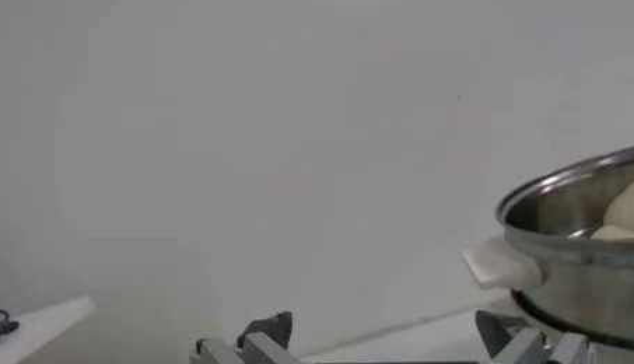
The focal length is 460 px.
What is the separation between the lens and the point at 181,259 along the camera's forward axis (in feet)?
2.411

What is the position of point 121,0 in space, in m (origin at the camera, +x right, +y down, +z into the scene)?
(-0.274, -0.255, 0.693)

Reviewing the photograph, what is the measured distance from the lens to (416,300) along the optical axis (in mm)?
709

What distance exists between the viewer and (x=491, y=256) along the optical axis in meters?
0.358

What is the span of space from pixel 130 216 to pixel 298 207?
260 mm

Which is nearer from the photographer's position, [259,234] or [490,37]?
[490,37]

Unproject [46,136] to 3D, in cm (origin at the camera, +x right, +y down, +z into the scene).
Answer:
(-40.2, -6.6, 73.2)

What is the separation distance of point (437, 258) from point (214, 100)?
1.346 ft

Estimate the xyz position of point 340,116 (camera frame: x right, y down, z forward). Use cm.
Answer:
(3.7, -9.4, 68.3)

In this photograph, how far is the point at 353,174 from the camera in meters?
0.692

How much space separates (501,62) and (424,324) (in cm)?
40.9

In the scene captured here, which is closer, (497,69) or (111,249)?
(497,69)

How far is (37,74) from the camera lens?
2.366 feet

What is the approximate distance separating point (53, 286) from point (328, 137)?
49.8 centimetres

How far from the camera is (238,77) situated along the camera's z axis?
0.690 metres

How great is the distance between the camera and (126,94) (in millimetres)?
710

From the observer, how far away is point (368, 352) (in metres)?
0.670

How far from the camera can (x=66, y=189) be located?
73.9 cm

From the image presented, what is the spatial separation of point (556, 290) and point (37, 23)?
76.0cm

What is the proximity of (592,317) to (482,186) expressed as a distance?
0.412 meters

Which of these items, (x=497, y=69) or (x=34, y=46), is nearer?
(x=497, y=69)
